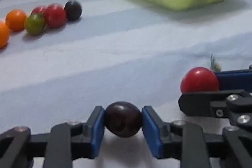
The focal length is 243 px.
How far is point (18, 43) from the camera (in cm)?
26.5
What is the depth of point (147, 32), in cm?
28.5
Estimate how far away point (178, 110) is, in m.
0.182
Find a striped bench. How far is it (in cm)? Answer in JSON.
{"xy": [88, 67], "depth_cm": 22.7}
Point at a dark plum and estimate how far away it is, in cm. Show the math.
Position in the image: (123, 119)
Edge pixels: (123, 101), (123, 137)
Size in the image = 137 − 101 = 36 px
Physical size ≈ 2.2 cm
Depth = focal length × physical size ÷ size in the image = 243 × 2.2 ÷ 36 = 14.9 cm
